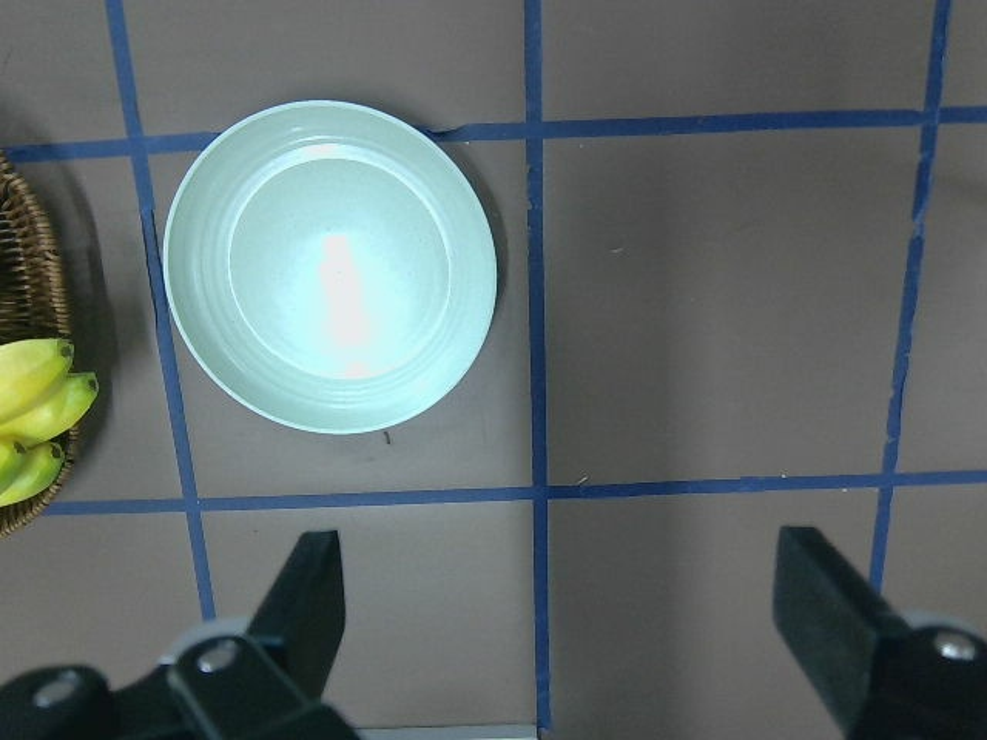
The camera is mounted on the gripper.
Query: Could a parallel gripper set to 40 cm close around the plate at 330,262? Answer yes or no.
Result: yes
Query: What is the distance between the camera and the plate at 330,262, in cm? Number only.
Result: 44.3
